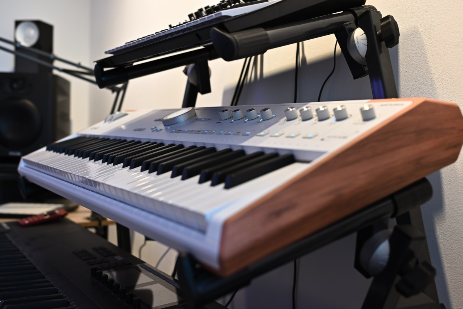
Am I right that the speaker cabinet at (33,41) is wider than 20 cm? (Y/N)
N
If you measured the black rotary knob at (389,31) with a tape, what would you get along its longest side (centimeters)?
around 3.9 cm
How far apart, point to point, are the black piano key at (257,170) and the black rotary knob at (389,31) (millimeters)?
265 mm or so.
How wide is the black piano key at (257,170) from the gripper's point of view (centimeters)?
1.2 cm
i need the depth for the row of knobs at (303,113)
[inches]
Its depth is about 23.0 in.
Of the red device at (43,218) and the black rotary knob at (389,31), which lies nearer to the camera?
The black rotary knob sits closer.
